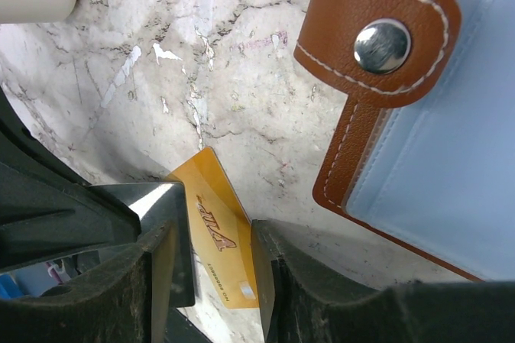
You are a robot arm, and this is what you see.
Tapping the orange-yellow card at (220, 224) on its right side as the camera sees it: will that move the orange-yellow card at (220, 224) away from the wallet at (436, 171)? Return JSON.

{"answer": "yes"}

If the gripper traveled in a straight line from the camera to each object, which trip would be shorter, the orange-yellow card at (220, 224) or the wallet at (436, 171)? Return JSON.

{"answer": "the wallet"}

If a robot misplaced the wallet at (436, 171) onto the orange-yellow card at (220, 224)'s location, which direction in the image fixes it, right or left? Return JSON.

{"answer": "right"}

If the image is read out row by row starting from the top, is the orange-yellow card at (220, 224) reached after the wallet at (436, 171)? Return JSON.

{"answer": "yes"}

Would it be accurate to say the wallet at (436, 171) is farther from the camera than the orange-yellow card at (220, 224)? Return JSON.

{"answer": "no"}

